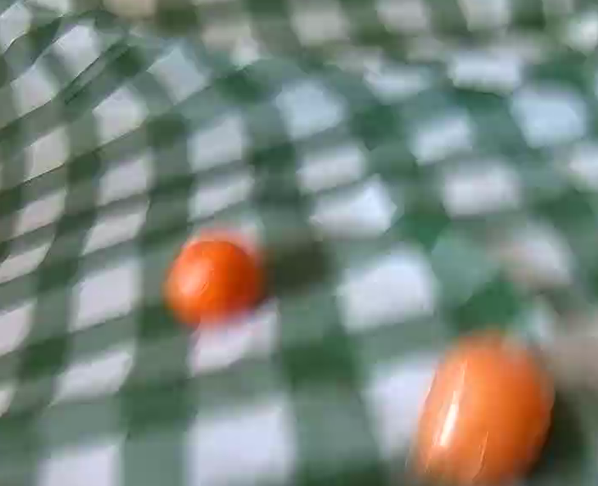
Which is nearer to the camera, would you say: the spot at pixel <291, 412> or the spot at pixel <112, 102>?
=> the spot at pixel <291, 412>
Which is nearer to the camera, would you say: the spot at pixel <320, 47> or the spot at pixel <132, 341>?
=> the spot at pixel <132, 341>
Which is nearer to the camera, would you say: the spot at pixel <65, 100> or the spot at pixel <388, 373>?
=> the spot at pixel <388, 373>
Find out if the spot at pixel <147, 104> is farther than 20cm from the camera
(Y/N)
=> Y
